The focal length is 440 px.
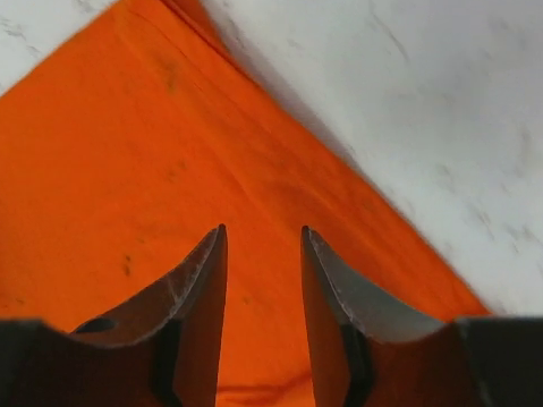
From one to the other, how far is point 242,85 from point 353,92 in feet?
0.16

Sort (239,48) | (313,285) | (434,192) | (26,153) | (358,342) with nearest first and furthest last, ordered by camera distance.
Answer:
(358,342), (313,285), (434,192), (239,48), (26,153)

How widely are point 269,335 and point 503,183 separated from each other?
14.4cm

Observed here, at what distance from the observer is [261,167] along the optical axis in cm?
21.3

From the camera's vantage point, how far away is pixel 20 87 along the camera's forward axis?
0.960 ft

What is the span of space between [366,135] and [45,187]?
0.775 ft

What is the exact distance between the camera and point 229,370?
0.27m

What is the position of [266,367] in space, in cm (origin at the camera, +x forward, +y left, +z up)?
(25.6, 0.3, -9.3)

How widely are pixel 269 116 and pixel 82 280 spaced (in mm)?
205

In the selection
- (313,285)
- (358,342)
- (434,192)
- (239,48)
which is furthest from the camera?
(239,48)

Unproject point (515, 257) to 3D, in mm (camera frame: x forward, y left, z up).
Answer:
(176, -96, -21)

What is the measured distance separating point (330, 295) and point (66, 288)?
0.30 m

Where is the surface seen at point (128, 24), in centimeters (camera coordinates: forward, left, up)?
(21.2, 7.0, 8.8)

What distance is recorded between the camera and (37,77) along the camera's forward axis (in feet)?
0.92

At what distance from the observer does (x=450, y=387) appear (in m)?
0.04

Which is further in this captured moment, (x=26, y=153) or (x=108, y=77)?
(x=26, y=153)

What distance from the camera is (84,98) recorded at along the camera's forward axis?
0.869 ft

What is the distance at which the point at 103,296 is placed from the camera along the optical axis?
31.5cm

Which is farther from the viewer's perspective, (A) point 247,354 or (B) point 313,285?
(A) point 247,354

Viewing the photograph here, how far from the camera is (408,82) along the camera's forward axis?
0.17m

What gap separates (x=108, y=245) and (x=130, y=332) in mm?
242

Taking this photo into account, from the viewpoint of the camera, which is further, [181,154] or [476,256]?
[181,154]

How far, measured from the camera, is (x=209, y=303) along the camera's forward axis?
108 millimetres
